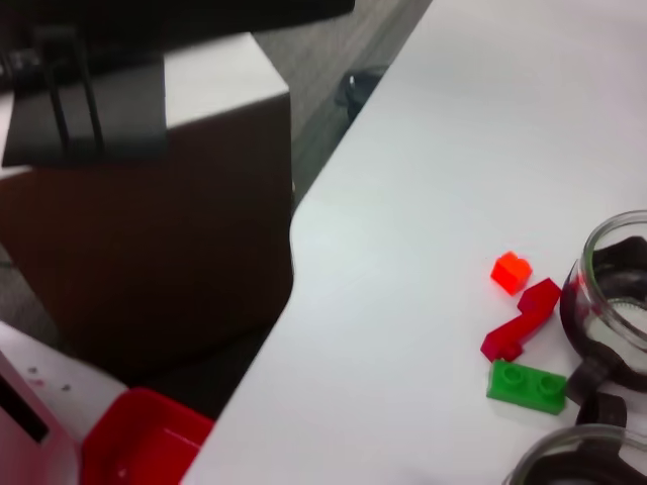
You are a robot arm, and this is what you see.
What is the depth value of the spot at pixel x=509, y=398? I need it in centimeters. 27.3
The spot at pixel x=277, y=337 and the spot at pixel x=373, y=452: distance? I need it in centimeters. 7.1
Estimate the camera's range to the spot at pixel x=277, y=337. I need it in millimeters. 298
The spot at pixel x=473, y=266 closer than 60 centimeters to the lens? Yes
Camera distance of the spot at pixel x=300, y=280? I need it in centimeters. 31.9
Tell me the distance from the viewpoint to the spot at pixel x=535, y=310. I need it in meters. 0.289
